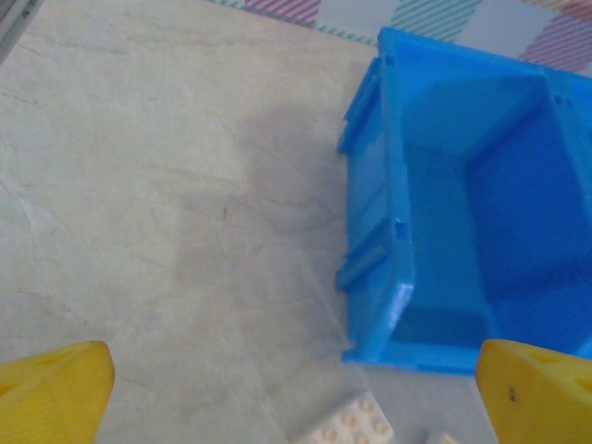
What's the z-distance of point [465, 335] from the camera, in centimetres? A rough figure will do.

30 cm

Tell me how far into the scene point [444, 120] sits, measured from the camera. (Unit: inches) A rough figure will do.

13 in

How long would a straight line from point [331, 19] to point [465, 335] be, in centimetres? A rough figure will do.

38 cm

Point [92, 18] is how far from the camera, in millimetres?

366 mm

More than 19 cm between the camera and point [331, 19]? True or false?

True

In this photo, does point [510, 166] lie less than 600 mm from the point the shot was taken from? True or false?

True

